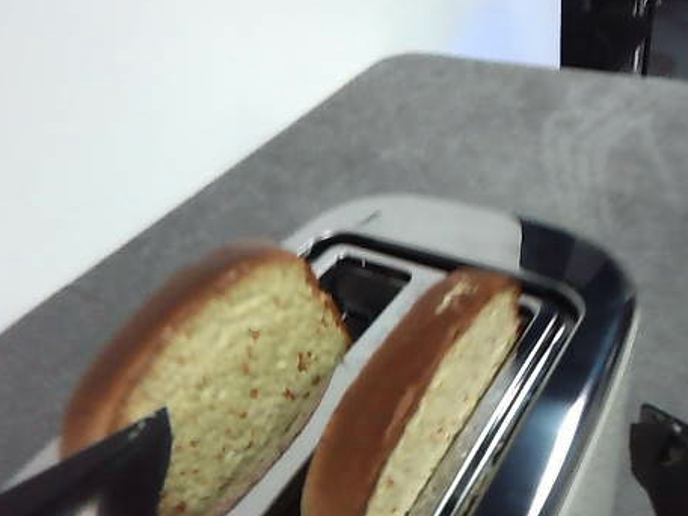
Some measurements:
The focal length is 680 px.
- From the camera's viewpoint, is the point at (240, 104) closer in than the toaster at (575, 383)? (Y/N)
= N
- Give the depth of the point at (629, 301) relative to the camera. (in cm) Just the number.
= 24.6
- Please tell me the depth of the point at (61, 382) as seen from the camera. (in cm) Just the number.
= 53.7
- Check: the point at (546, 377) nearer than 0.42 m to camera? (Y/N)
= Y
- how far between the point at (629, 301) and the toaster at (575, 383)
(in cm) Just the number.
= 5.0
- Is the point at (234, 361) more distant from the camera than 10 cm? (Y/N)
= Y
